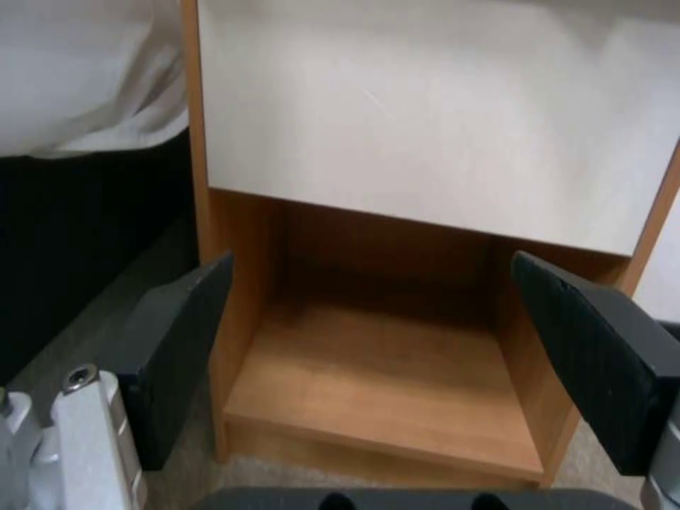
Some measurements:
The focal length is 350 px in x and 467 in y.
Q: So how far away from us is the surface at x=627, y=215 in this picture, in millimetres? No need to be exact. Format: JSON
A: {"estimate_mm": 268}
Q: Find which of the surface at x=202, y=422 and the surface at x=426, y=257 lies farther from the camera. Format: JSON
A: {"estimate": "surface at x=426, y=257"}
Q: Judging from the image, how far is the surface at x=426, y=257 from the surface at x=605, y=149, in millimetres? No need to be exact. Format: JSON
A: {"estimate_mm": 378}
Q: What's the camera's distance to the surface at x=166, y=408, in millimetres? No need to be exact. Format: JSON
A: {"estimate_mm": 83}
